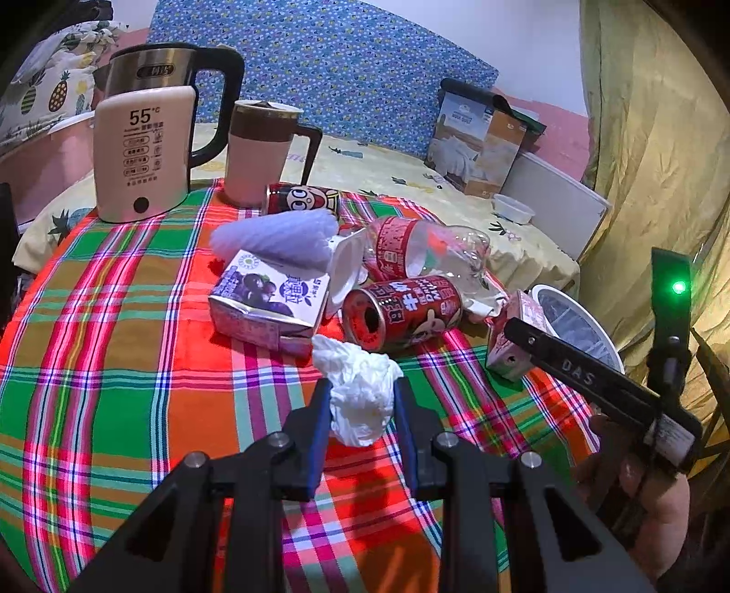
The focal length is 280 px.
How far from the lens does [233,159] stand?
0.909ft

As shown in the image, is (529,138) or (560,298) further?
(529,138)

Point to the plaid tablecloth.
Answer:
[114,356]

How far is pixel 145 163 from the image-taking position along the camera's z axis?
0.206m

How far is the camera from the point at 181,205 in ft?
0.923

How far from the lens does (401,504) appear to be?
0.127 metres

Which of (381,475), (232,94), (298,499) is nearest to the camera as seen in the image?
(298,499)

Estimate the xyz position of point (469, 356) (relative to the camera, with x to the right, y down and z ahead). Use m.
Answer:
(0.096, 0.038, 0.236)

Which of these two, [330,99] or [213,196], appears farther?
[330,99]

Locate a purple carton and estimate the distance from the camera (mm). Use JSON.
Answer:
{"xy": [269, 301], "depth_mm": 163}

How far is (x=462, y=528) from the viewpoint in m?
0.044

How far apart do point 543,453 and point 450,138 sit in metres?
1.520

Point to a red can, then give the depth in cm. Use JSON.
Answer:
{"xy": [402, 310], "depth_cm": 18.0}

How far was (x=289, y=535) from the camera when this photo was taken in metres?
0.100

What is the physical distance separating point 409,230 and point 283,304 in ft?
0.444

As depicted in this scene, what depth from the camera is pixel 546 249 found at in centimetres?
95.6

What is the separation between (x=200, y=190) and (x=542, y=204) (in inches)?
57.93

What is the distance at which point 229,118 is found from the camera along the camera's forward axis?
0.275 metres

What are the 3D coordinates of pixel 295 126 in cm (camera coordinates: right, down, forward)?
(-7.9, -22.8, 27.9)

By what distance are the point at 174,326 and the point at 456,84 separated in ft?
5.246

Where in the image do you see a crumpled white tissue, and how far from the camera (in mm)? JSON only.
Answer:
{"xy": [361, 397], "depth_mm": 108}
